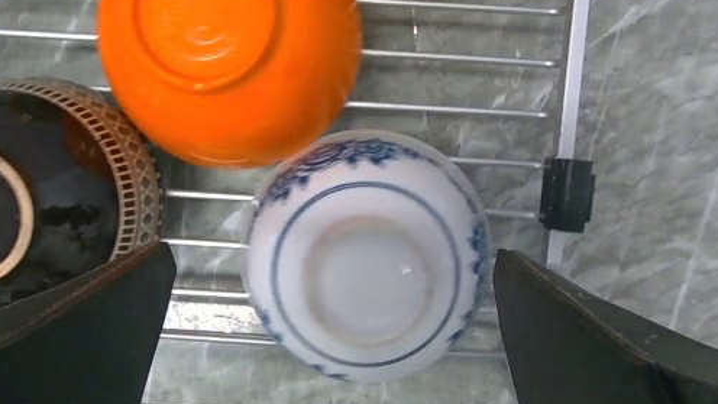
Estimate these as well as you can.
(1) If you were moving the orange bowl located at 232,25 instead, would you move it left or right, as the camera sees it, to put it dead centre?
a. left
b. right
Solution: b
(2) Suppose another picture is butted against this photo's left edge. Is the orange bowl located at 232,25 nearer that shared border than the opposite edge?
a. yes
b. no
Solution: a
